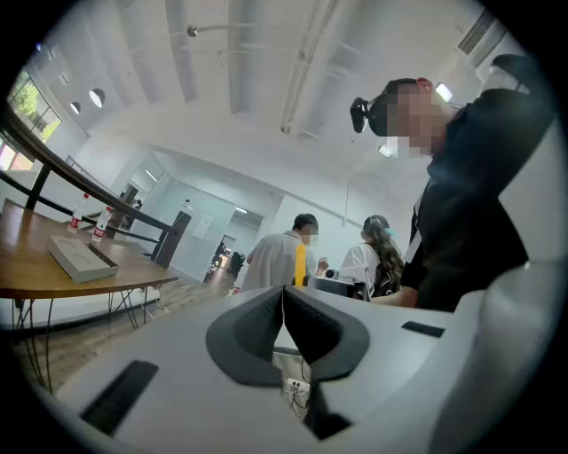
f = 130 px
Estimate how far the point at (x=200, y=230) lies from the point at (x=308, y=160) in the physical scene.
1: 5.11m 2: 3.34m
2: 3.34m
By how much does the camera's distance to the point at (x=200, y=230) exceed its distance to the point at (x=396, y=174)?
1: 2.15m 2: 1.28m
2: 1.28m
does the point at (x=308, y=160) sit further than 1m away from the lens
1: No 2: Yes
2: Yes
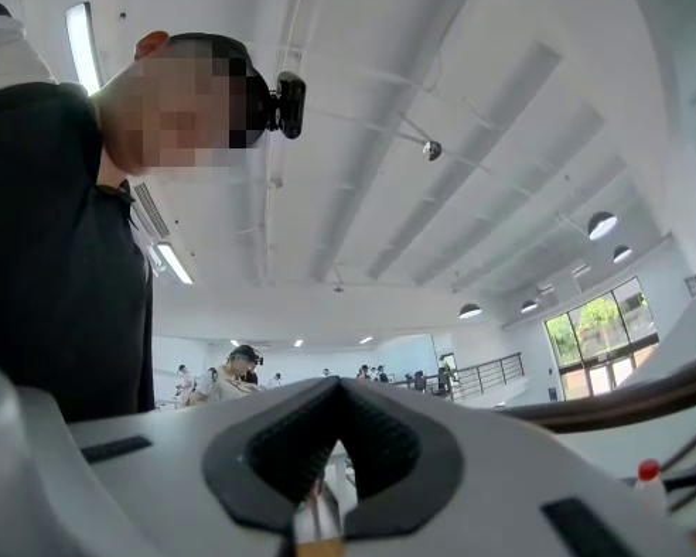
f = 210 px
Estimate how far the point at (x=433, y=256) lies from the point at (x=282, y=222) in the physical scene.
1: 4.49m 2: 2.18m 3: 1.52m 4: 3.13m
4: 3.13m
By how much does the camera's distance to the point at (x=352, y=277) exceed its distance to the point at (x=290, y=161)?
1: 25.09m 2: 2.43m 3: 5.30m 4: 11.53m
2: 2.43m
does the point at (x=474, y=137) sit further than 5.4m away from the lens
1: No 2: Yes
1: No
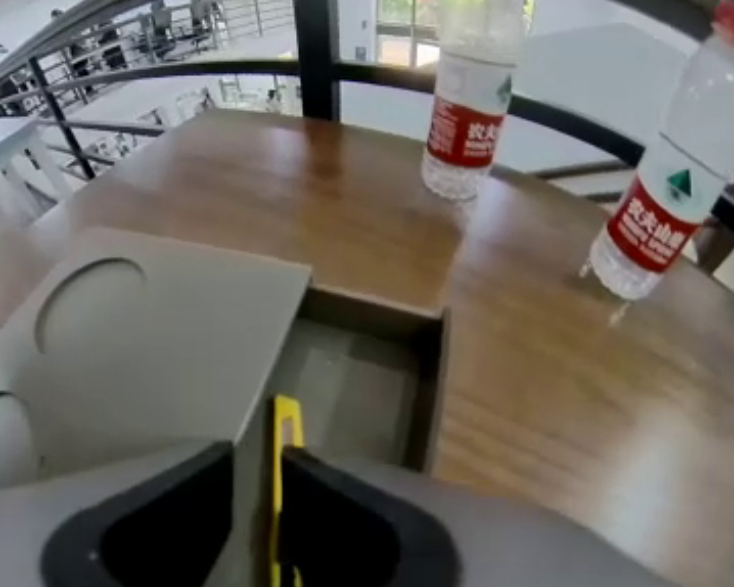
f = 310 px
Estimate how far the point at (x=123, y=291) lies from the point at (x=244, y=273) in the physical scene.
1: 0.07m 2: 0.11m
1: 0.07m
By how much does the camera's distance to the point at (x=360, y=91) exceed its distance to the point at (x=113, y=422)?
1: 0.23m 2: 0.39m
2: 0.39m
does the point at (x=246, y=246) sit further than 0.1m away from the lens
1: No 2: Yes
2: Yes
